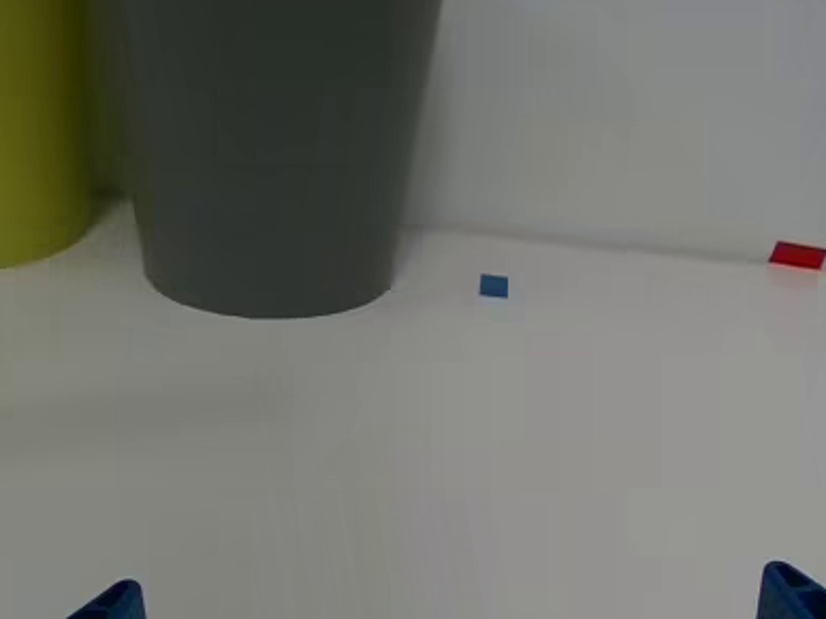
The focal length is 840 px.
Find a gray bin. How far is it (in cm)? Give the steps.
Position in the image: (269, 75)
Opposite edges: (118, 73), (416, 109)
Apparent size = sqrt((416 - 118)^2 + (109 - 73)^2) = 300 px
Actual size: about 16.1 cm
Distance from the camera = focal length * actual size / apparent size = 840 * 16.1 / 300 = 45.1 cm
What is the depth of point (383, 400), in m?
0.418
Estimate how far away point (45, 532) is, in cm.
30.4
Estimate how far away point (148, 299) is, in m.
0.492
